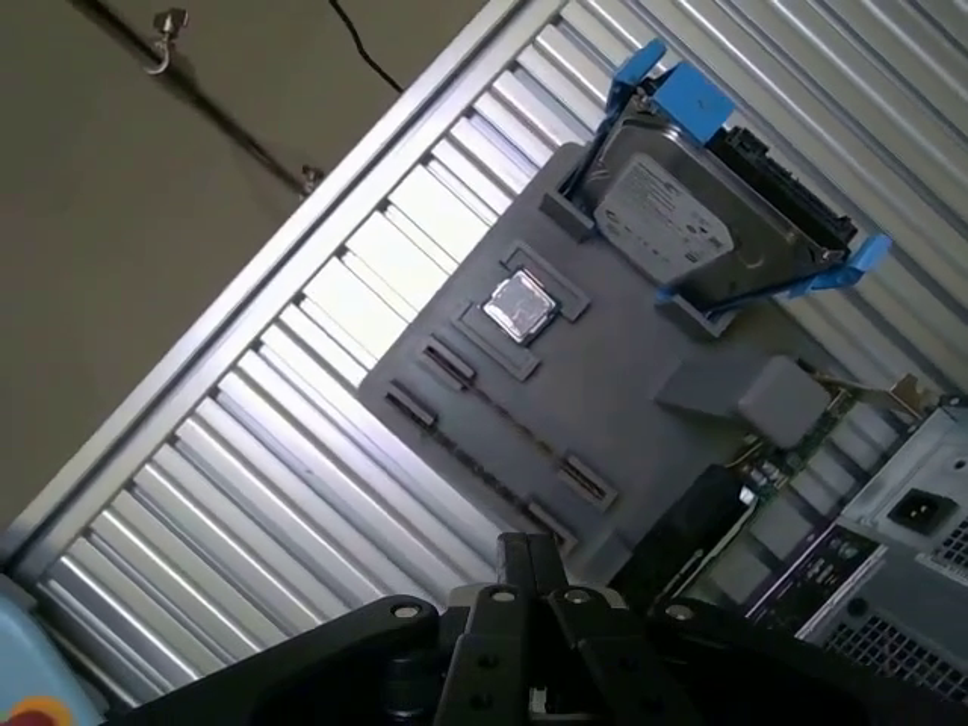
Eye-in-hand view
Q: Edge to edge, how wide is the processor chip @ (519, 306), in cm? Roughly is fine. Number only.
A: 3
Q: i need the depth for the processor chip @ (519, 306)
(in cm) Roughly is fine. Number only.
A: 35
